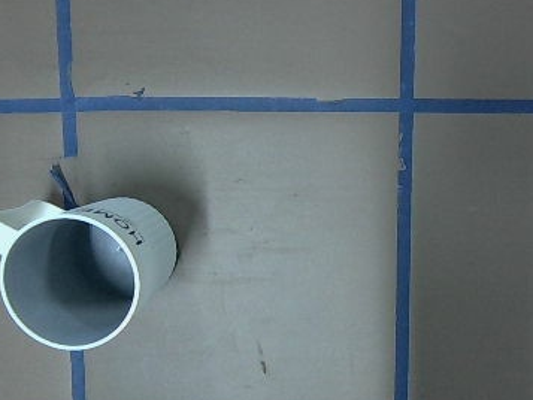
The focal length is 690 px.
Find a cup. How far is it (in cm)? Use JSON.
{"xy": [81, 266], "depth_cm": 49.9}
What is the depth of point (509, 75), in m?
0.49
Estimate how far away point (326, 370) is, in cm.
51.5
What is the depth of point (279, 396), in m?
0.52
